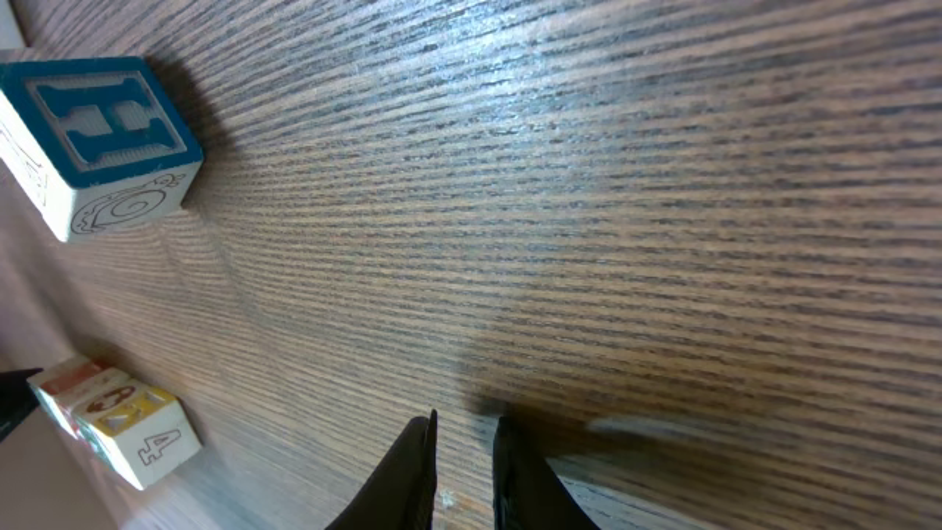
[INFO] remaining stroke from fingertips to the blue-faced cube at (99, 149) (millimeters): 32
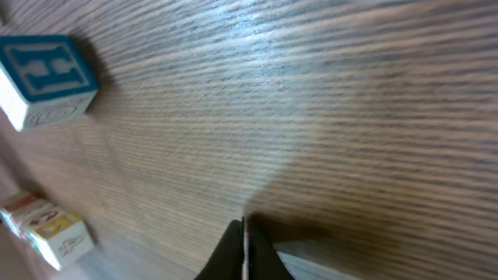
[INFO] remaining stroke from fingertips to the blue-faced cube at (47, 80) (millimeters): 33
